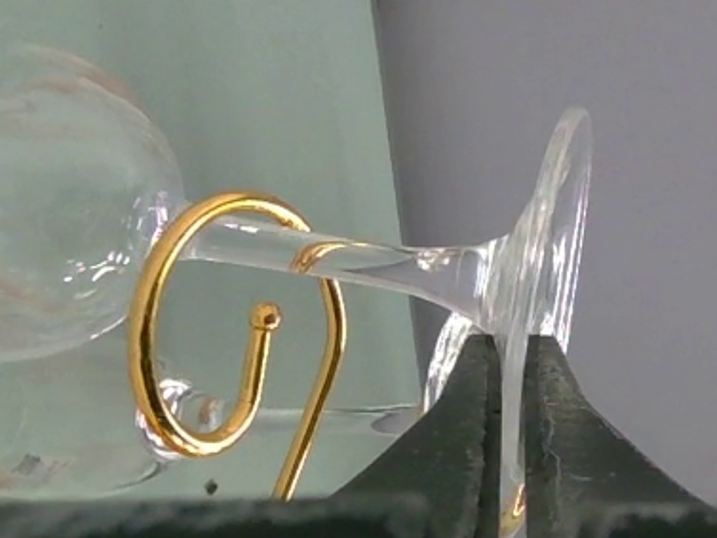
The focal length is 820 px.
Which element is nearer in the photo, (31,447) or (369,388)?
(31,447)

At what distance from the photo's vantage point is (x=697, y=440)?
32.37 inches

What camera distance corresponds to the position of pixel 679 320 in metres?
0.813

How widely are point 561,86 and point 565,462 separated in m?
0.815

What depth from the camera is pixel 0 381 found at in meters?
0.500

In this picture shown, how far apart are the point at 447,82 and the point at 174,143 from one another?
0.386 meters

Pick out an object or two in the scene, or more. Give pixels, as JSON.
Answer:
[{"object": "clear wine glass", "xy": [554, 230]}, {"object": "glass stem", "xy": [347, 259]}]

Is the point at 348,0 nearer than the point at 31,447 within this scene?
No

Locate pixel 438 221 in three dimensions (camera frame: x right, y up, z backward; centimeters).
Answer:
(9.5, 5.5, -94.7)

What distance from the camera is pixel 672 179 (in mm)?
795

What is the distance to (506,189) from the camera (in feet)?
2.940

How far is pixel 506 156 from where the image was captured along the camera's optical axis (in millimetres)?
890

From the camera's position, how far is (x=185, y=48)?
0.646m

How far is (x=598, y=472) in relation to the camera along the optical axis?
7.9 centimetres

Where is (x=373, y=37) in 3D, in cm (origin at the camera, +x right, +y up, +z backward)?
(1.9, 24.8, -88.2)

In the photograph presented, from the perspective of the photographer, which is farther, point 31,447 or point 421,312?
point 421,312

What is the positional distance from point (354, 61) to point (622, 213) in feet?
1.045

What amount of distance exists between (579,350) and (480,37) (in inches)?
14.29
